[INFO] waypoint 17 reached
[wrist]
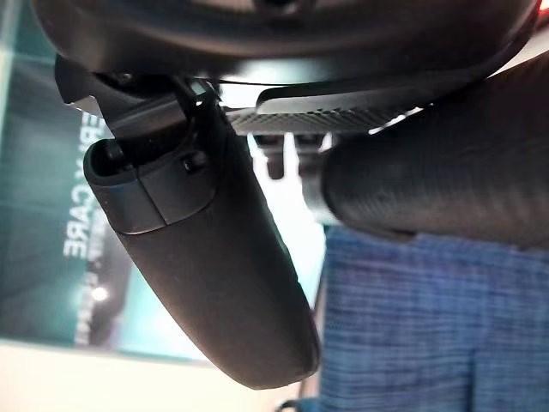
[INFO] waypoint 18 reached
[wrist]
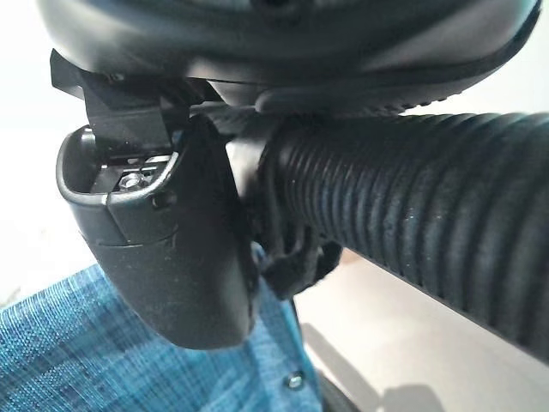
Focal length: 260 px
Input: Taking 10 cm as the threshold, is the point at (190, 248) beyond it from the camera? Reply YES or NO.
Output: NO
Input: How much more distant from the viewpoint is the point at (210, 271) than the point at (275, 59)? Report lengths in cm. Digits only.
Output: 2.6
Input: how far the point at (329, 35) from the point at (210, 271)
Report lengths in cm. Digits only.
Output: 6.0
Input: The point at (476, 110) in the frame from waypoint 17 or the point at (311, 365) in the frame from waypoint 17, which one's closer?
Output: point at (476, 110) in the frame from waypoint 17
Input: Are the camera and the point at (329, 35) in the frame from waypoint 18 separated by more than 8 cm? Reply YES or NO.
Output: NO
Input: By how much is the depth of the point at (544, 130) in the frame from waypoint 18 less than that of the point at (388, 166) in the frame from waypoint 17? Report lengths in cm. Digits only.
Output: 2.3
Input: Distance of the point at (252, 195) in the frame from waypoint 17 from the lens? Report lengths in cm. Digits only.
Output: 6.6
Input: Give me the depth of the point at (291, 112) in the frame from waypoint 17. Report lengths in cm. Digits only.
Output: 6.6
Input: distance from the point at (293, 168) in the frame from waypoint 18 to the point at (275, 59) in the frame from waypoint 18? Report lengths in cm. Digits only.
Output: 2.7
